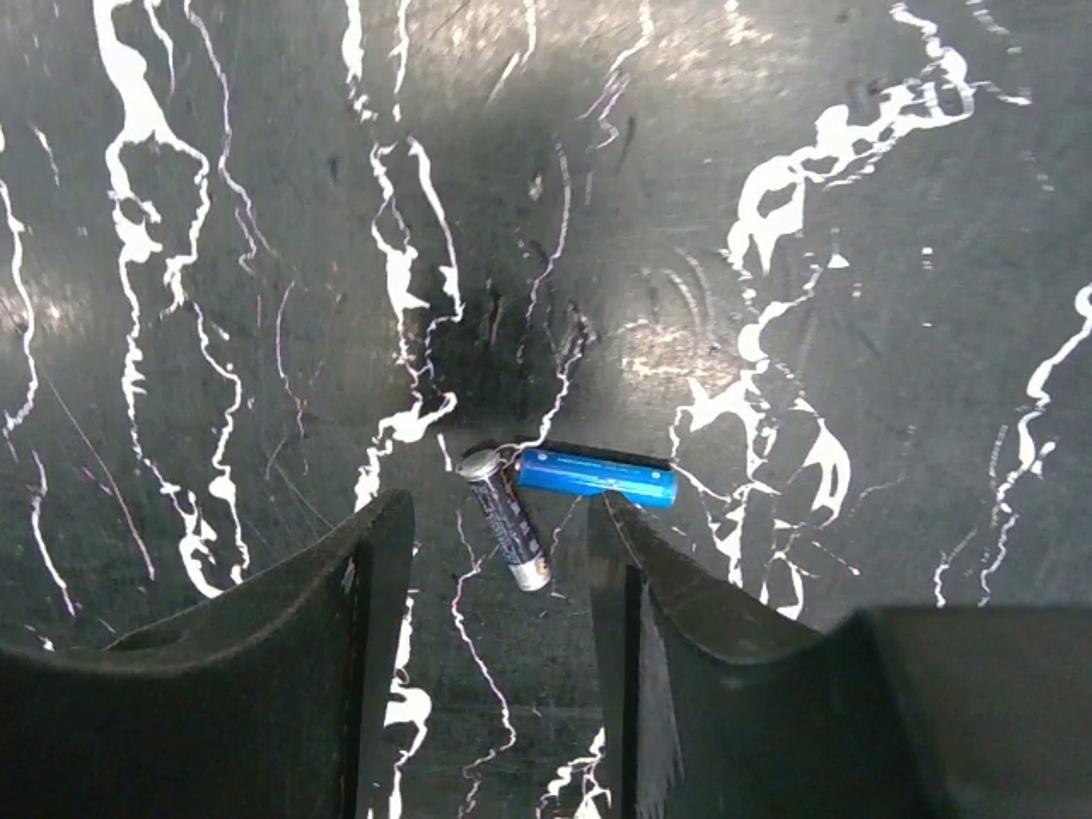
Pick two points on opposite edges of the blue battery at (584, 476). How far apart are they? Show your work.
Actual size ≈ 4.3 cm
Endpoints: (517, 466), (677, 490)
Apparent size = √((677 − 517)² + (490 − 466)²) = 162 px
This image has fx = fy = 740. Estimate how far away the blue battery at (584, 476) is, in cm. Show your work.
Distance = focal length × actual size ÷ apparent size = 740 × 4.3 ÷ 162 = 19.6 cm
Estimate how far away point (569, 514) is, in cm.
21.2
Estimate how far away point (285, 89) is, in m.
0.168
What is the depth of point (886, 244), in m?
0.183
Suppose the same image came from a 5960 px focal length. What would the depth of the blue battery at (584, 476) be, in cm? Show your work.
Distance = focal length × actual size ÷ apparent size = 5960 × 4.3 ÷ 162 = 158.2 cm
